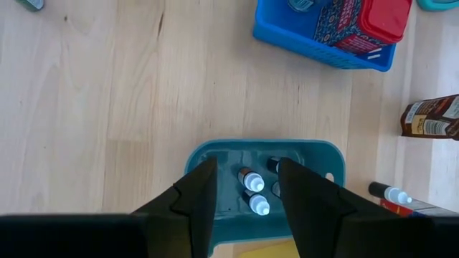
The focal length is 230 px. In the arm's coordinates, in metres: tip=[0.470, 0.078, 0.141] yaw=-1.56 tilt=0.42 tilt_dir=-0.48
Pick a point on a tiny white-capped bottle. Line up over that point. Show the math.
Tiny white-capped bottle: at (251, 179)
Spot straight below the gripper: (211, 147)
Offset right in the picture ≈ 0.036 m
Offset up in the picture ≈ -0.030 m
Picture right, in the arm's axes = (cos(yaw), sin(yaw)) = (cos(-1.56), sin(-1.56)) = (0.011, -1.000)
Picture up, in the arm's axes = (-sin(yaw), cos(yaw)) = (1.000, 0.011)
Move = offset right × picture right + offset up × picture up = 0.036 × (0.011, -1.000) + (-0.030) × (1.000, 0.011) = (-0.030, -0.036) m
Goal = tip + move = (0.470, 0.078) + (-0.030, -0.036) = (0.440, 0.042) m
Length of the move = √((-0.030)² + (-0.036)²) = 0.047 m
Already lined up (within 0.02 m)? 0.047 ≥ 0.02, so no
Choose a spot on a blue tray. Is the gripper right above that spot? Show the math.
Blue tray: at (239, 226)
Spot straight below the gripper: (211, 147)
Offset right in the picture ≈ 0.030 m
Offset up in the picture ≈ -0.084 m
Picture right, in the arm's axes = (cos(yaw), sin(yaw)) = (cos(-1.56), sin(-1.56)) = (0.011, -1.000)
Picture up, in the arm's axes = (-sin(yaw), cos(yaw)) = (1.000, 0.011)
Move = offset right × picture right + offset up × picture up = 0.030 × (0.011, -1.000) + (-0.084) × (1.000, 0.011) = (-0.084, -0.031) m
Goal = tip + move = (0.470, 0.078) + (-0.084, -0.031) = (0.386, 0.047) m
Length of the move = √((-0.084)² + (-0.031)²) = 0.090 m
Lined up (within 0.02 m)? 0.090 ≥ 0.02, so no
